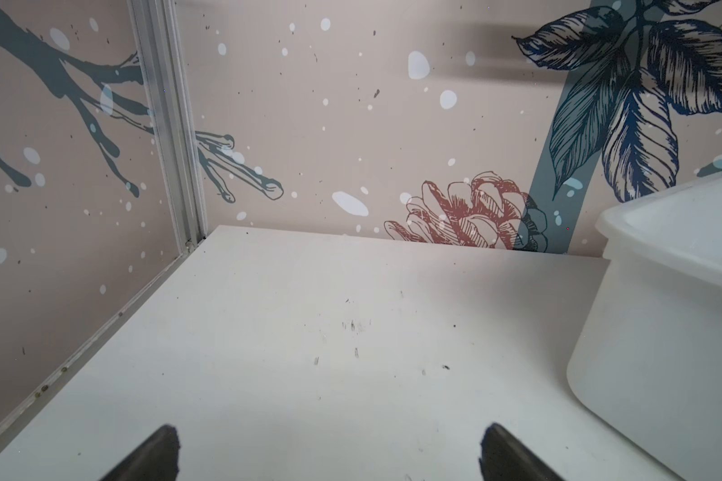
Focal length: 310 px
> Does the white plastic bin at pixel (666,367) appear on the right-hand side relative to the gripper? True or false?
True
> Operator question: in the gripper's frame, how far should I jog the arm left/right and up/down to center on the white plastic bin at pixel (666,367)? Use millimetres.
213mm to the right and 52mm down
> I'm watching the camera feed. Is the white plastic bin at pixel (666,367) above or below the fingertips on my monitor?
Above
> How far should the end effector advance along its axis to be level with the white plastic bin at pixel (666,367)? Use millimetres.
About 80mm
